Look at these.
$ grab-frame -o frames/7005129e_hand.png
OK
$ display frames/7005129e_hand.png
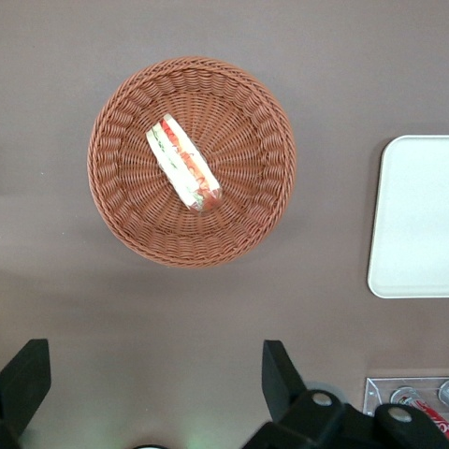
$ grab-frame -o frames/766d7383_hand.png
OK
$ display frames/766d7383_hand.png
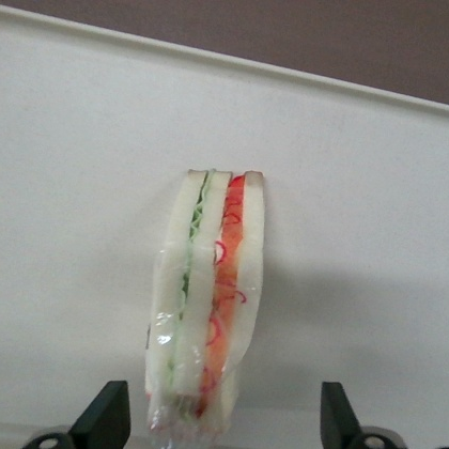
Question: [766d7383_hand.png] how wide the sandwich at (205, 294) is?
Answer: Around 4.9 cm

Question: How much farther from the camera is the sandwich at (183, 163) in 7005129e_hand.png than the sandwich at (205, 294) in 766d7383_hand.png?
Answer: 27.8 cm

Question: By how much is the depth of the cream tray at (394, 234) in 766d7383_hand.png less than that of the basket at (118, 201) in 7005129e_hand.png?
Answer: 27.9 cm

